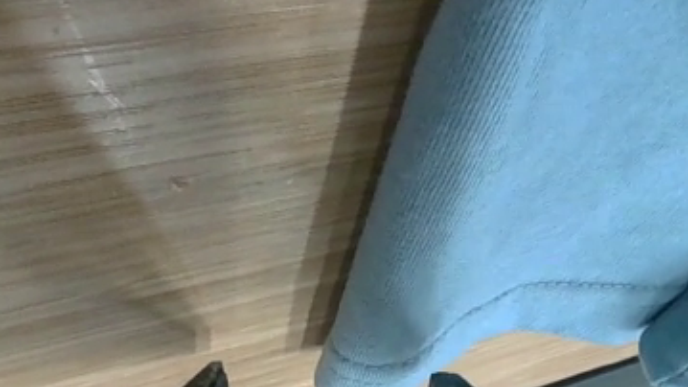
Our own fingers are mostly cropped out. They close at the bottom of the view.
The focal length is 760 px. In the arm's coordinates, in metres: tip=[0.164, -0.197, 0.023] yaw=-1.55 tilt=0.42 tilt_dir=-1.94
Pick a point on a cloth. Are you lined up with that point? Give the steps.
Cloth: pixel (677, 135)
Going straight down, the gripper lands at: (315, 337)
Gap right in the picture: about 0.063 m
Gap up in the picture: about 0.044 m
Picture right, in the arm's axes = (cos(yaw), sin(yaw)) = (cos(-1.55), sin(-1.55)) = (0.021, -1.000)
Picture up, in the arm's axes = (-sin(yaw), cos(yaw)) = (1.000, 0.021)
Move = gap right * picture right + gap up * picture up = 0.063 * (0.021, -1.000) + 0.044 * (1.000, 0.021) = (0.045, -0.062) m
New position = tip + move = (0.164, -0.197) + (0.045, -0.062) = (0.209, -0.259) m
Length of the move = sqrt(0.045^2 + (-0.062)^2) = 0.077 m
Lined up (within 0.02 m)? 0.077 >= 0.02, so no
